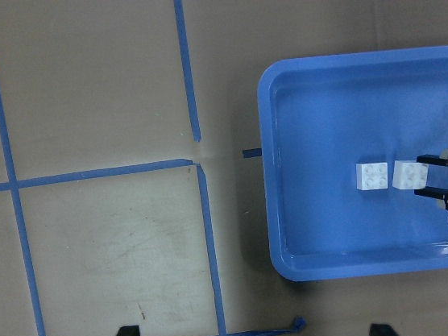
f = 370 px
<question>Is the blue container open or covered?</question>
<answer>It is open at the top.</answer>
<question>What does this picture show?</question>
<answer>A blue tray holding small white blocks sits on a brownish surface marked with strips of blue tape, with dark gripper fingers at the right edge.</answer>
<question>Would the tray at [315, 161] remain out ahead of the end effector after it moves 5 inches forward?</question>
<answer>yes</answer>
<question>On which side, left or right, of the fingers is the tray at [315, 161]?</question>
<answer>right</answer>
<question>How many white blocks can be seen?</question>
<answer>There are two white blocks.</answer>
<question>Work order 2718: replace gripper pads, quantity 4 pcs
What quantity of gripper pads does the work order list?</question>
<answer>The work order lists 4 pcs.</answer>
